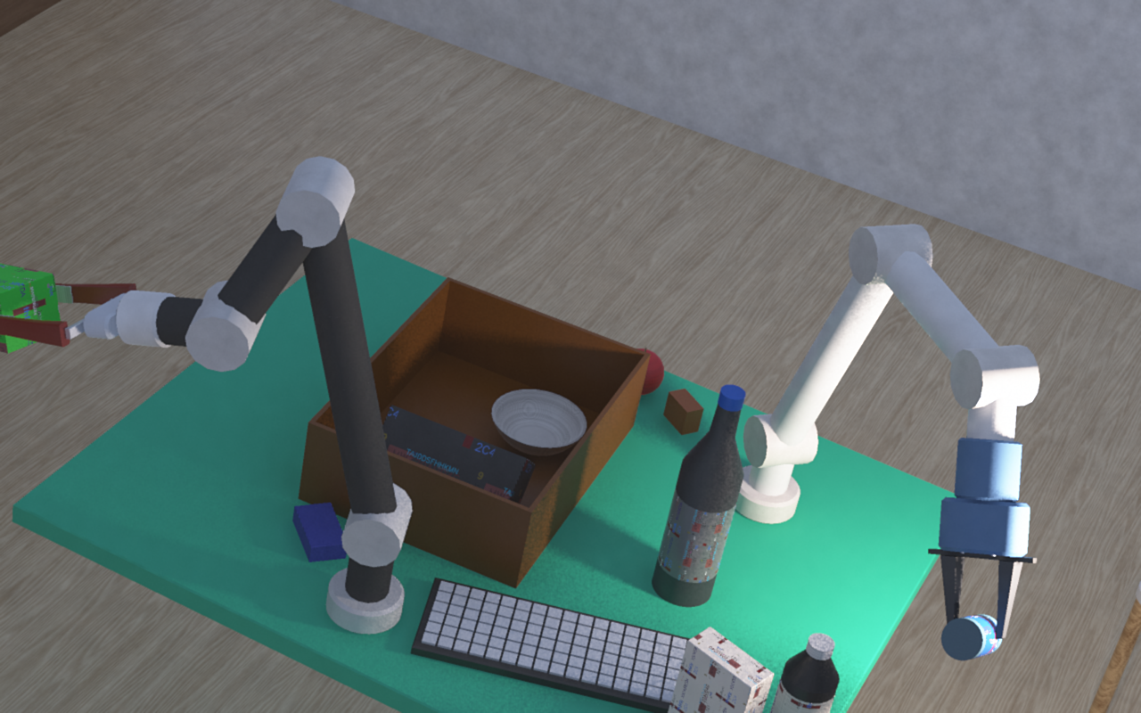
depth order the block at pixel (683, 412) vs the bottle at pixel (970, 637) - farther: The block
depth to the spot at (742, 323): 5.01 m
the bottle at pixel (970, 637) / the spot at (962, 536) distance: 0.12 m
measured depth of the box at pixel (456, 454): 2.77 m
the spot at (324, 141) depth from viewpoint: 5.36 m
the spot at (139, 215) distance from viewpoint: 4.95 m
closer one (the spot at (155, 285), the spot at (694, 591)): The spot at (694, 591)
